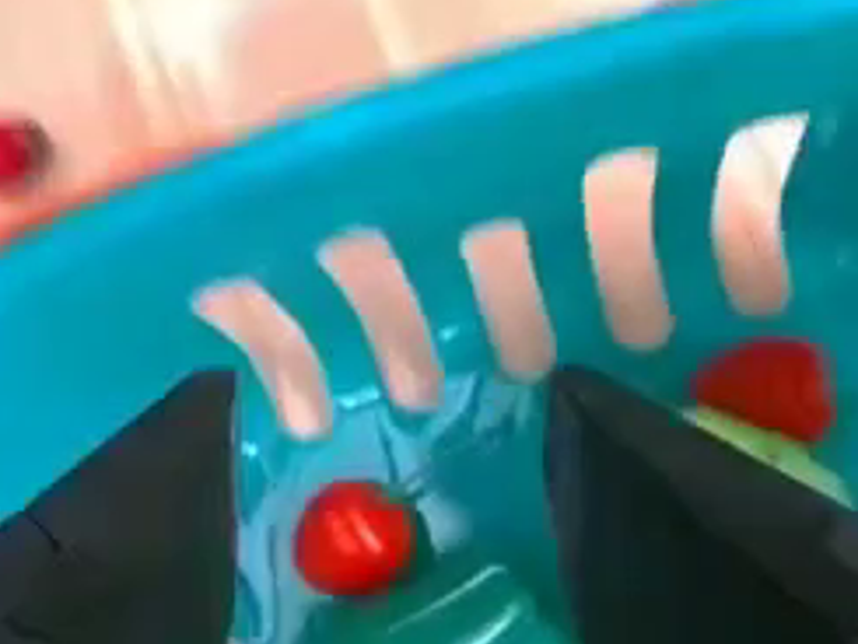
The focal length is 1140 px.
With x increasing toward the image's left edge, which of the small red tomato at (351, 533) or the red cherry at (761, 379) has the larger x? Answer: The small red tomato.
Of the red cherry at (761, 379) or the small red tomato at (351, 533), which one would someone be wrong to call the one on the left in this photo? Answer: The red cherry.
